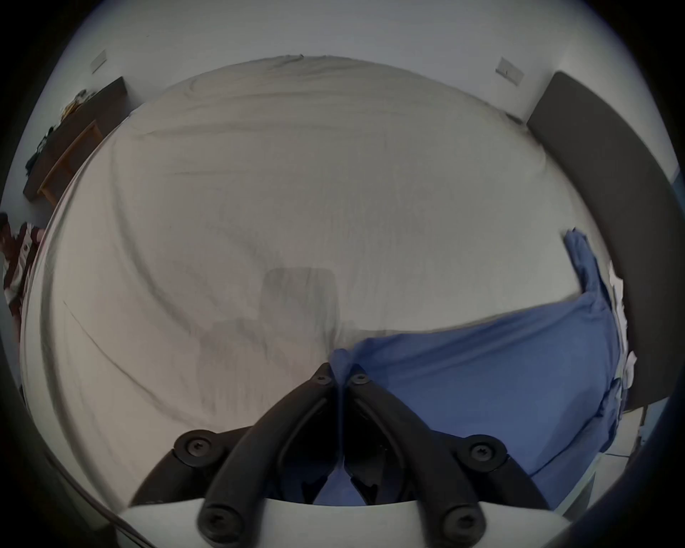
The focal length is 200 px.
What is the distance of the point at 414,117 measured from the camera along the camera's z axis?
0.276 metres

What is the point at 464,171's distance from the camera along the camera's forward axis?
22.1cm

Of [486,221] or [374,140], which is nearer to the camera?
[486,221]

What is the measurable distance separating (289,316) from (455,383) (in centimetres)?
14.4

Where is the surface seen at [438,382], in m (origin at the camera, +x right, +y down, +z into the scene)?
(0.077, 0.086, 0.136)

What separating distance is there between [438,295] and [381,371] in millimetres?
71

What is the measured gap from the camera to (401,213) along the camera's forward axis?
171mm

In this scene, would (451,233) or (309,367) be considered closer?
(309,367)

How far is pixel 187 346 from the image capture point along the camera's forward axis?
106mm

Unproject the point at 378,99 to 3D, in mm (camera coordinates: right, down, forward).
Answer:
(69, -343, 295)

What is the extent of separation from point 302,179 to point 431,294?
150 millimetres

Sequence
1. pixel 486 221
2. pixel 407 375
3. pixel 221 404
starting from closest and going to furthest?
pixel 221 404 → pixel 407 375 → pixel 486 221

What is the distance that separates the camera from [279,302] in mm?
128

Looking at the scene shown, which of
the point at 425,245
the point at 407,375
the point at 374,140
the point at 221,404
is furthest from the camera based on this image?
the point at 374,140

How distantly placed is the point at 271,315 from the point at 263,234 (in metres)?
0.063

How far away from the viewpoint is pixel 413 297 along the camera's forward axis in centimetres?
14.1

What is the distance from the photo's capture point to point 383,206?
172 millimetres

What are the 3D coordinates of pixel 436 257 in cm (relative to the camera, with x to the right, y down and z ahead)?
(7.8, -1.5, 15.7)

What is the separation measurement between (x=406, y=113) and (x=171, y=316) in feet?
1.414

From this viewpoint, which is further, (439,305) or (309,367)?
(439,305)

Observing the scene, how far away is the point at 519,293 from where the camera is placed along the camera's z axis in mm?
157

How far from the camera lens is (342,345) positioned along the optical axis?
0.123m

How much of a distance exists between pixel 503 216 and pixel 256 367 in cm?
30.2
